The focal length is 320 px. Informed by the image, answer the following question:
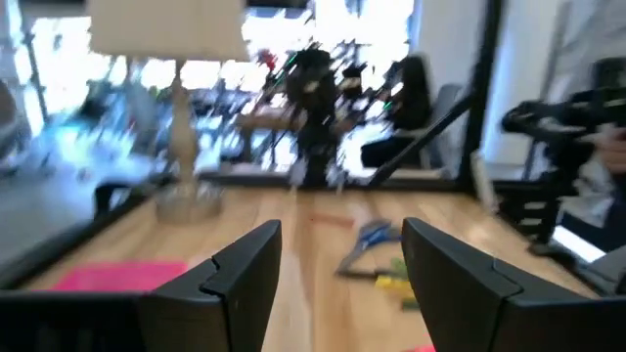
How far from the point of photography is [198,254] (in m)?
0.47

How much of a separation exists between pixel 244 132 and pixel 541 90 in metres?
3.08

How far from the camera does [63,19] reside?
11.044 ft

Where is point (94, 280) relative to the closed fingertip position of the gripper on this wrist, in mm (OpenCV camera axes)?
(-274, 101, 265)

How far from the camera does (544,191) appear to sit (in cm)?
75.6

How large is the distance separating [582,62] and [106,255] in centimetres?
373.3

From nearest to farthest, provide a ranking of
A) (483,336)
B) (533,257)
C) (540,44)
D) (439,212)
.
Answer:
(483,336)
(533,257)
(439,212)
(540,44)

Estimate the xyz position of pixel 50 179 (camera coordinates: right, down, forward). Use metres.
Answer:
(-2.722, 0.001, 3.221)

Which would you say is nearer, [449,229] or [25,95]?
[449,229]

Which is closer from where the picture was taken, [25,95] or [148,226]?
[148,226]

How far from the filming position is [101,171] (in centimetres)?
326.0

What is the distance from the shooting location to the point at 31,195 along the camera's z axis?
2.81m

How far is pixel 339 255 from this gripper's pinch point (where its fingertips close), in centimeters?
38.2

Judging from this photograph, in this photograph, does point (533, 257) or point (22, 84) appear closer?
point (533, 257)

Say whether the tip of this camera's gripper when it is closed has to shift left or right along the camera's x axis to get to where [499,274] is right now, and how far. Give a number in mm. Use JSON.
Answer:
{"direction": "right", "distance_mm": 29}

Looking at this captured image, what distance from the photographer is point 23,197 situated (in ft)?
9.14

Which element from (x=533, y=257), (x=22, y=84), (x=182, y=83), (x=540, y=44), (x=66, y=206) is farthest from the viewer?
(x=22, y=84)

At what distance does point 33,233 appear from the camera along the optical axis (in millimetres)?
2181

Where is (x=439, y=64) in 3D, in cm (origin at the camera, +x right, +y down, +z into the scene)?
(135.6, -125.6, 343.3)

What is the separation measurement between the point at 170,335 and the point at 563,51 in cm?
392.4

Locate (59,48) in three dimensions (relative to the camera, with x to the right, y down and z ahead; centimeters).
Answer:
(-281.3, -144.0, 344.5)

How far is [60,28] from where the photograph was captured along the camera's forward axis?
3.39 m

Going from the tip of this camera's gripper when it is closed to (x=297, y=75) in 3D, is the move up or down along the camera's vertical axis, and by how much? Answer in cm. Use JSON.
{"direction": "up", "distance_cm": 19.9}

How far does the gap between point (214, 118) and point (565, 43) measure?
340.5 centimetres

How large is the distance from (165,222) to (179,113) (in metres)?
0.20

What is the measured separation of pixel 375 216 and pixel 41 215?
2.89 m

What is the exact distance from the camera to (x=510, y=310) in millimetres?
56
